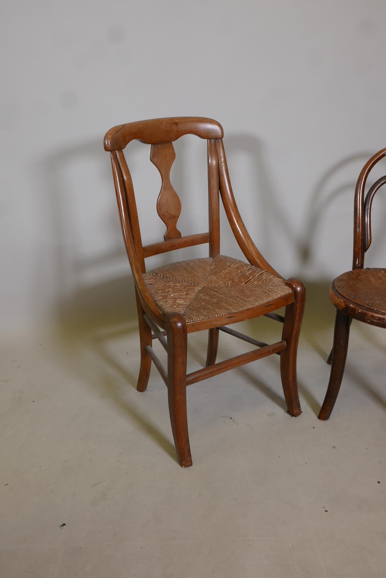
1. What's the real length of the chair leg at column 178, row 385, longest dimension? Measure in m.
about 0.40 m
2. Can you estimate how wide the chair leg at column 178, row 385 actually is? Measure in m.
about 0.04 m
3. What does the chair backrest at column 170, row 196 measure across? Measure in m.
about 0.44 m
4. Tell me how long the woven rush seating at column 212, row 287 is, end to end. Measure in m.
about 0.40 m
5. Please tell me the depth of the curved chair arm support at column 129, row 237 as seen from the camera. Measure in m.
about 1.76 m
